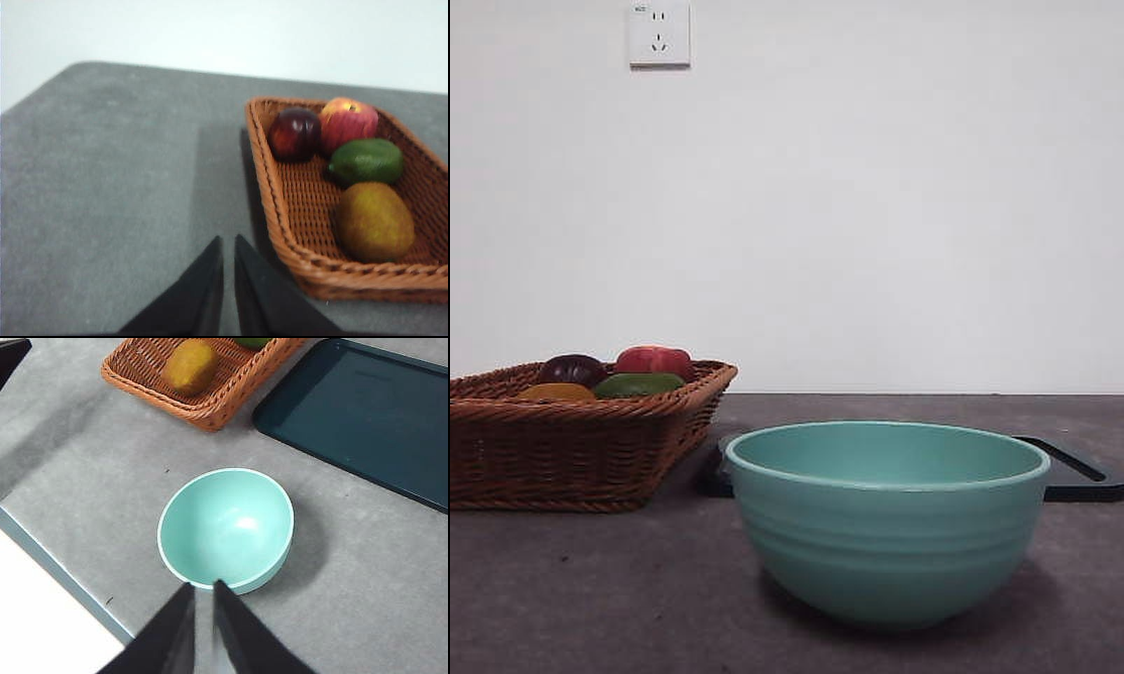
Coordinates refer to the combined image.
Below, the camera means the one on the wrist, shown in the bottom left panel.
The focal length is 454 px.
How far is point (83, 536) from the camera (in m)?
0.492
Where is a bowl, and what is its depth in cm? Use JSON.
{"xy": [225, 529], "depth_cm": 43.1}
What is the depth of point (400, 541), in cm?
39.5
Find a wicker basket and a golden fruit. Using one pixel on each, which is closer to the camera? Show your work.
Wicker basket: pixel (158, 338), depth ≈ 59.5 cm
Golden fruit: pixel (191, 366), depth ≈ 52.3 cm
Depths: 52.3 < 59.5
Closer: golden fruit
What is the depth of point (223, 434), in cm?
52.4
